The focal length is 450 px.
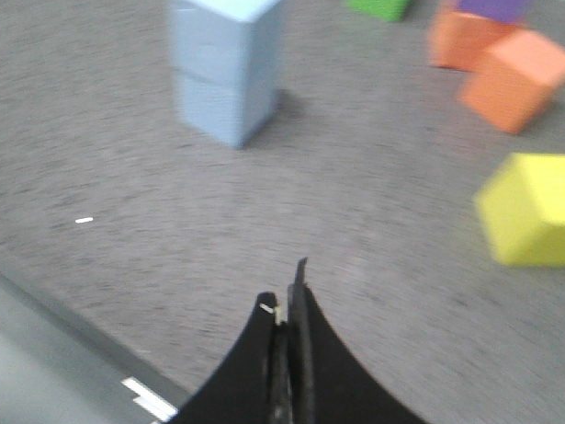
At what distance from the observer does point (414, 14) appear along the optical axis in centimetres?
52.9

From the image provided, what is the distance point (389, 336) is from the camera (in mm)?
304

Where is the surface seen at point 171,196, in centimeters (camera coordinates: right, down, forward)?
(-8.6, -1.2, 34.9)

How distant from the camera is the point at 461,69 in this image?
0.474 metres

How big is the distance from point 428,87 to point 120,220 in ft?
1.052

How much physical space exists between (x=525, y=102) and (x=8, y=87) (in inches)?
17.80

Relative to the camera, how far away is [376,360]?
294 mm

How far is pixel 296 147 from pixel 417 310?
0.166 metres

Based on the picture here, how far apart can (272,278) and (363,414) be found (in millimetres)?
255

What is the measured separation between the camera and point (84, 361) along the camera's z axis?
11.04 inches

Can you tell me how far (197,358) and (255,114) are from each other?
20.1cm

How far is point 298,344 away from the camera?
0.293 feet

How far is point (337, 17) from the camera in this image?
1.673ft

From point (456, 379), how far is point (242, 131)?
9.40 inches

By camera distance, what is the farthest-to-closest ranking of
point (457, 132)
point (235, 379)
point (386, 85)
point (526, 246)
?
point (386, 85)
point (457, 132)
point (526, 246)
point (235, 379)

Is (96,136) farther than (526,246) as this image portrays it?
Yes

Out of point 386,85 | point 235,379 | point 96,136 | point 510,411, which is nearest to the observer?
point 235,379

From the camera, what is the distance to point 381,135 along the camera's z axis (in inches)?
16.19

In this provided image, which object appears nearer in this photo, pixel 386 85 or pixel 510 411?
pixel 510 411

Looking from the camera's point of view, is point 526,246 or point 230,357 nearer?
point 230,357

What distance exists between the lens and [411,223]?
359 millimetres

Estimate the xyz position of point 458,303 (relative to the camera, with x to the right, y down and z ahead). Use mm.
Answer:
(124, 65, 324)

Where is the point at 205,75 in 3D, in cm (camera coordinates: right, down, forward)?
(-5.8, -10.3, 33.9)
